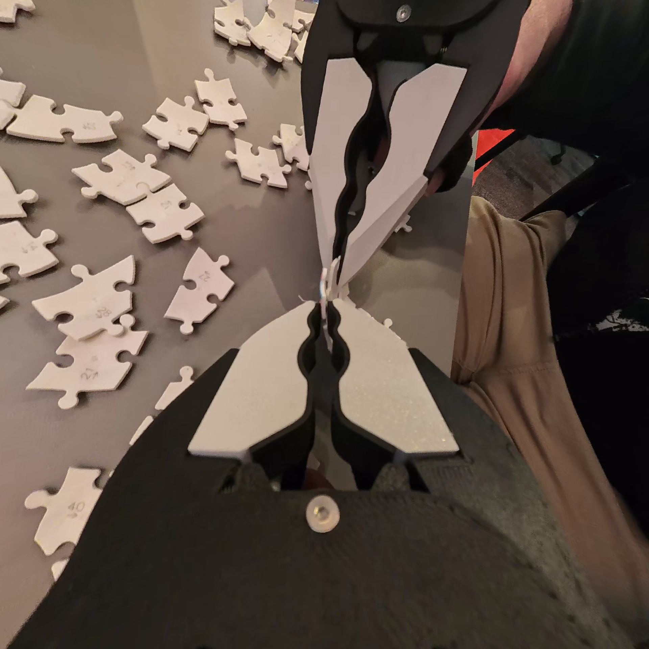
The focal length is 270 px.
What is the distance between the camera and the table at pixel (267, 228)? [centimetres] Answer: 16.6
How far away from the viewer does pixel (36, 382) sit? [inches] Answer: 4.1
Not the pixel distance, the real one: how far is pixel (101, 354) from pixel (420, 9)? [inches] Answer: 7.6
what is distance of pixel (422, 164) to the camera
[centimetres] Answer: 12.0
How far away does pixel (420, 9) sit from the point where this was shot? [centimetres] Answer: 10.9
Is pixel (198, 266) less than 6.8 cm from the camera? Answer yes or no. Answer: no
